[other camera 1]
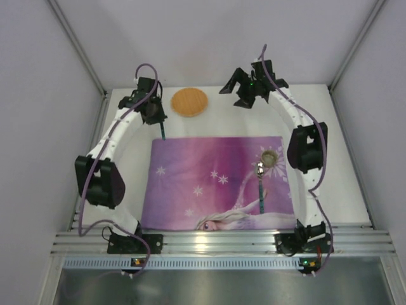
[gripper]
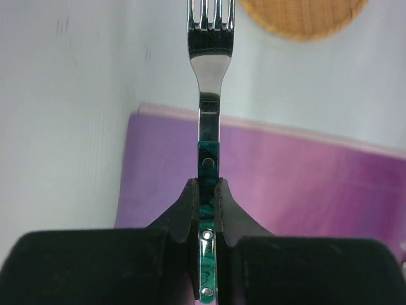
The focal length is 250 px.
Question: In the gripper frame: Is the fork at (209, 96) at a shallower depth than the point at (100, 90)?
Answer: Yep.

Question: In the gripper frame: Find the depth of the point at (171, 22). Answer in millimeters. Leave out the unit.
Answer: 277

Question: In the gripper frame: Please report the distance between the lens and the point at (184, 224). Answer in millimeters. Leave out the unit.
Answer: 81

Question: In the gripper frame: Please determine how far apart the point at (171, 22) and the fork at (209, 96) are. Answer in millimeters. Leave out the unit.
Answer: 197

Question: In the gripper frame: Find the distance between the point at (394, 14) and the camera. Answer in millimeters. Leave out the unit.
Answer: 310

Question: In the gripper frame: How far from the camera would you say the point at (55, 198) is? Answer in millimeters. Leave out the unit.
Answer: 299

